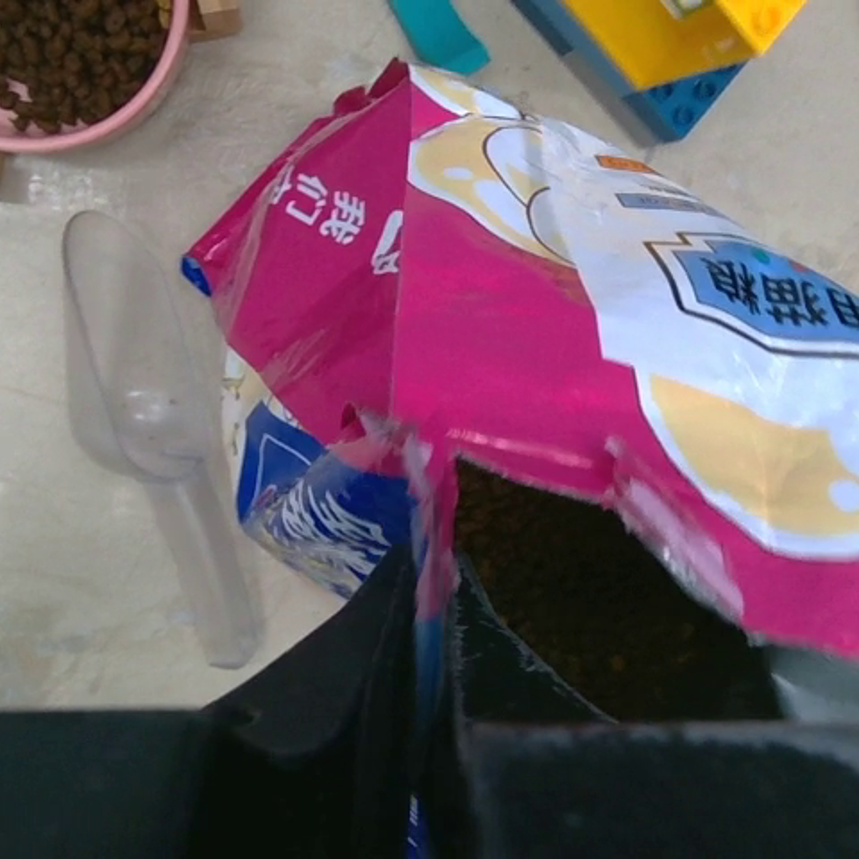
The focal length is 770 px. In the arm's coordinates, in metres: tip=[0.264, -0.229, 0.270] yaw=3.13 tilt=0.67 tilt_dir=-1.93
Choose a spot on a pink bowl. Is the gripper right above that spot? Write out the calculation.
Pink bowl: at (4, 54)
Where the gripper would land: (319, 376)
Gap right in the picture ≈ -0.120 m
Gap up in the picture ≈ 0.135 m
Picture right, in the arm's axes = (cos(yaw), sin(yaw)) = (cos(3.13), sin(3.13)) = (-1.000, 0.012)
Picture up, in the arm's axes = (-sin(yaw), cos(yaw)) = (-0.012, -1.000)
Move = gap right × picture right + gap up × picture up = -0.120 × (-1.000, 0.012) + 0.135 × (-0.012, -1.000) = (0.118, -0.136) m
New position = tip + move = (0.264, -0.229) + (0.118, -0.136) = (0.382, -0.365) m
Length of the move = √(0.118² + (-0.136)²) = 0.180 m
Lined up (within 0.02 m)? 0.180 ≥ 0.02, so no
